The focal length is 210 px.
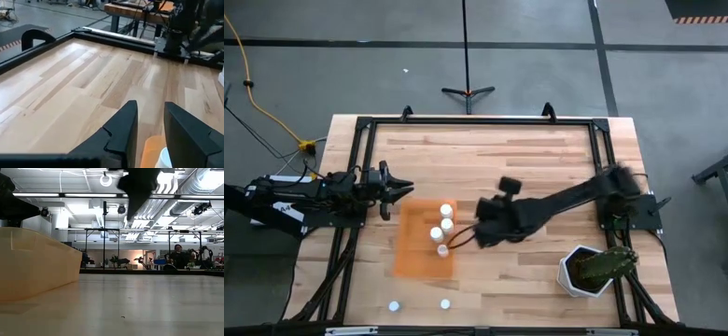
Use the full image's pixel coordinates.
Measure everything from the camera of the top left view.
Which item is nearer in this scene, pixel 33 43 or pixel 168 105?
pixel 168 105

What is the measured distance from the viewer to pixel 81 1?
4.824 m

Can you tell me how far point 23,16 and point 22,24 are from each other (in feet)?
1.337

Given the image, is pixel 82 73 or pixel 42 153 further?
pixel 82 73

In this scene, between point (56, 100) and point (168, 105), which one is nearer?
point (168, 105)

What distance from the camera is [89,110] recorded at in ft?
1.363

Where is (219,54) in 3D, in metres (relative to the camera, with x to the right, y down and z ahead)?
(0.372, -0.103, 0.696)

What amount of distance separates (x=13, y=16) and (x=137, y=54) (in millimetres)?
3765

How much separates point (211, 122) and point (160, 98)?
0.394ft

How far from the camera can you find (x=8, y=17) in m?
3.809

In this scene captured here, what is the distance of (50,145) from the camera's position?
328 mm

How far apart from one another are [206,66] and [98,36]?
0.403 metres

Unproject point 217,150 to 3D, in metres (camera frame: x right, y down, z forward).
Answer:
(0.030, 0.019, 0.059)

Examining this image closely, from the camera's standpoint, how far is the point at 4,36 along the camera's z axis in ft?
10.558

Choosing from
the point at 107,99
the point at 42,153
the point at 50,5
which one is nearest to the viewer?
the point at 42,153

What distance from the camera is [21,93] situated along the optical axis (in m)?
0.443

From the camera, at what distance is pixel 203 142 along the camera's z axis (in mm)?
65

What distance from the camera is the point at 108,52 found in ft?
2.341

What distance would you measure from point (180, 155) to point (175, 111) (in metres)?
0.019

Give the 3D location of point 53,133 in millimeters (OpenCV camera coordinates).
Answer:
(-91, 78, 351)

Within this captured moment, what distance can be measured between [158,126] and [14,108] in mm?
262

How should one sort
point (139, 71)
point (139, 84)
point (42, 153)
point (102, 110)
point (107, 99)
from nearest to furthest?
point (42, 153), point (102, 110), point (107, 99), point (139, 84), point (139, 71)

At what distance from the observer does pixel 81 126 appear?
37.3 centimetres
